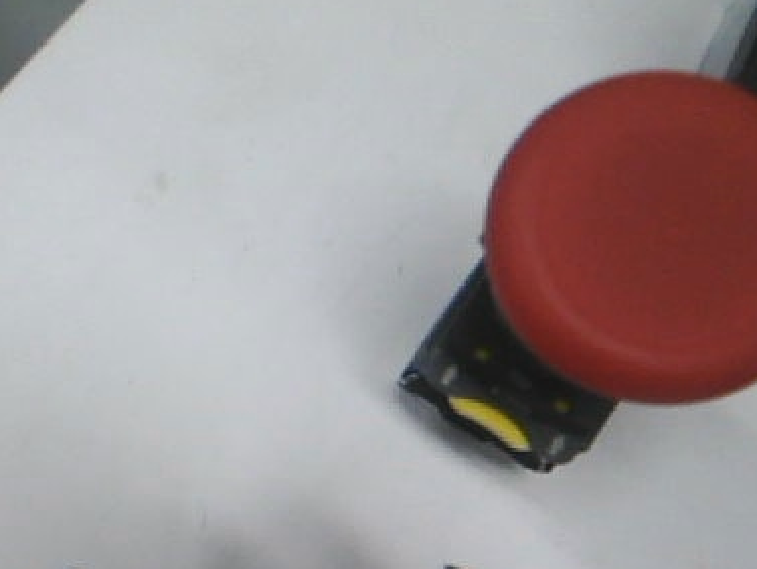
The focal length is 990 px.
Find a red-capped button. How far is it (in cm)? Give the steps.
Position in the image: (664, 237)
Edge pixels: (662, 71), (662, 401)
Span in pixels = 401 − 71 = 330 px
Physical span ≈ 3.8 cm
Distance = focal length × physical span ÷ span in pixels = 990 × 3.8 ÷ 330 = 11.4 cm
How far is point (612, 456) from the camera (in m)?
0.181
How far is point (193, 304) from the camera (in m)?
0.185
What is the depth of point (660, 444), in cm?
18.1
